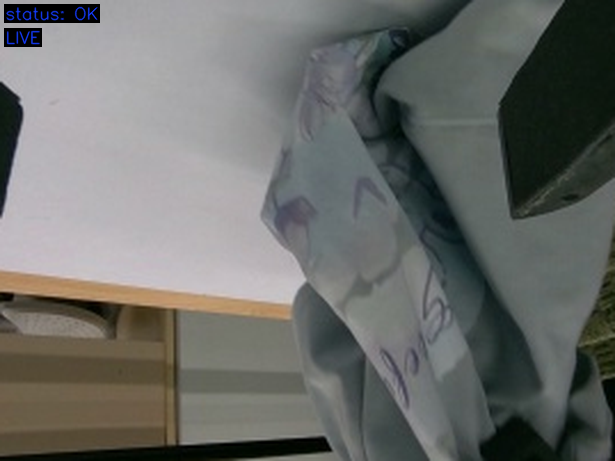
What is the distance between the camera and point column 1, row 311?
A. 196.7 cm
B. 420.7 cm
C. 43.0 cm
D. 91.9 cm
A
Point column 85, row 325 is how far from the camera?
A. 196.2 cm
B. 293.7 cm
A
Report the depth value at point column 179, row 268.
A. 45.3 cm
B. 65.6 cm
A
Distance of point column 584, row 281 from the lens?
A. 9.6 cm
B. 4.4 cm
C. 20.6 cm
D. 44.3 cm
C
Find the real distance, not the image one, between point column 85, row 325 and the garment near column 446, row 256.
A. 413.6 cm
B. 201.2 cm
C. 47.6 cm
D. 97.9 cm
B
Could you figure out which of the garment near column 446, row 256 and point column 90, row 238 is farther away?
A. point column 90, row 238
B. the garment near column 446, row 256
A
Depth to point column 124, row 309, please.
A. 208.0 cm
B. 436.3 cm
A
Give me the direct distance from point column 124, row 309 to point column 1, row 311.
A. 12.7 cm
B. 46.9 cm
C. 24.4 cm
B
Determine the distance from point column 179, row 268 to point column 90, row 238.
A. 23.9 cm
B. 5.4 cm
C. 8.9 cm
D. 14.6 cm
C
